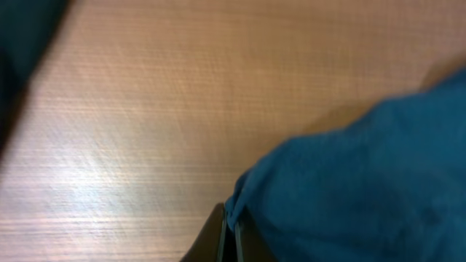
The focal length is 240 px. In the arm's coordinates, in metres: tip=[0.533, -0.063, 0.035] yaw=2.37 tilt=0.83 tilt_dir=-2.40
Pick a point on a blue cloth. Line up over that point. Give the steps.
Blue cloth: at (352, 196)
Spot straight below the gripper: (226, 217)
Offset right in the image ≈ 0.082 m
Offset up in the image ≈ 0.014 m
Image right, in the arm's axes = (cos(yaw), sin(yaw)) = (cos(2.37), sin(2.37)) = (-0.717, 0.697)
Image up, in the arm's axes = (-sin(yaw), cos(yaw)) = (-0.697, -0.717)
Move = offset right · image right + offset up · image up = 0.082 · (-0.717, 0.697) + 0.014 · (-0.697, -0.717) = (-0.069, 0.047) m
New position = tip + move = (0.533, -0.063) + (-0.069, 0.047) = (0.464, -0.016) m
Distance to move = √((-0.069)² + 0.047²) = 0.083 m
Lined up before moving (within 0.02 m)? 0.083 ≥ 0.02, so no
